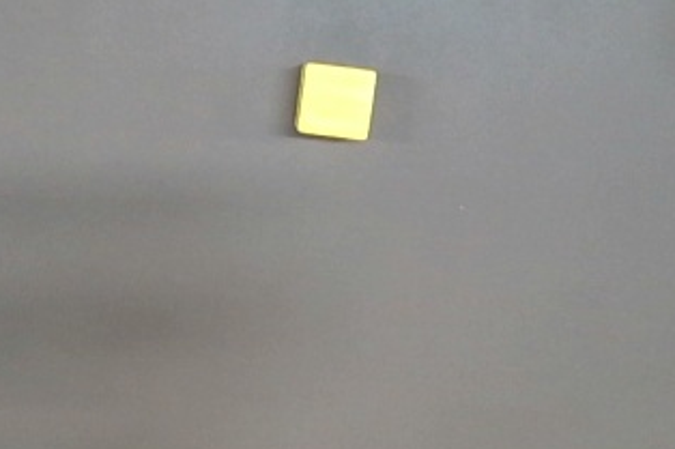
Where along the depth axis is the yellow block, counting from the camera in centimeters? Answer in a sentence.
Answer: Relative to the camera, the yellow block sits at a depth of 58.1 centimeters.
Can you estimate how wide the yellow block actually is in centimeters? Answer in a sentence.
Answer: The breadth of the yellow block is about 5.1 centimeters.
